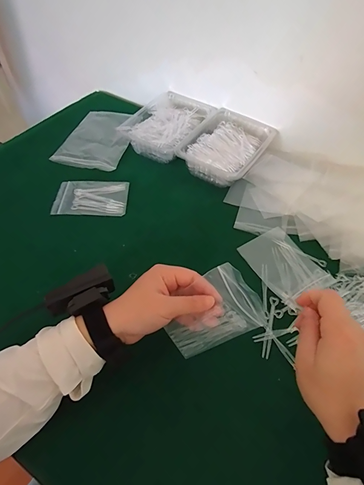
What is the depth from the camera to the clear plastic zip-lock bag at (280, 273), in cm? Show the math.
Opposite edges: (237, 249), (298, 310)
Physical span across the view ≈ 12.6 cm
Apparent span = √((298 − 237)² + (310 − 249)²) = 86 px
Focal length ≈ 310 px
Depth = focal length × physical span ÷ apparent span = 310 × 12.6 ÷ 86 = 45.4 cm
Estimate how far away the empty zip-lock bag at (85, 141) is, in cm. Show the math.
Opposite edges: (50, 160), (130, 116)
Physical span across the view ≈ 18.6 cm
Apparent span = √((130 − 50)² + (160 − 116)²) = 91 px
Depth = focal length × physical span ÷ apparent span = 310 × 18.6 ÷ 91 = 63.4 cm
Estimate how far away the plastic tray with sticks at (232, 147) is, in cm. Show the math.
Opposite edges: (248, 117), (197, 176)
Physical span across the view ≈ 15.0 cm
Apparent span = √((248 − 197)² + (176 − 117)²) = 78 px
Depth = focal length × physical span ÷ apparent span = 310 × 15.0 ÷ 78 = 59.6 cm
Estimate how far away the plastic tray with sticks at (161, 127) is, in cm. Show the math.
Opposite edges: (187, 97), (138, 154)
Physical span across the view ≈ 15.1 cm
Apparent span = √((187 − 138)² + (154 − 97)²) = 75 px
Depth = focal length × physical span ÷ apparent span = 310 × 15.1 ÷ 75 = 62.4 cm
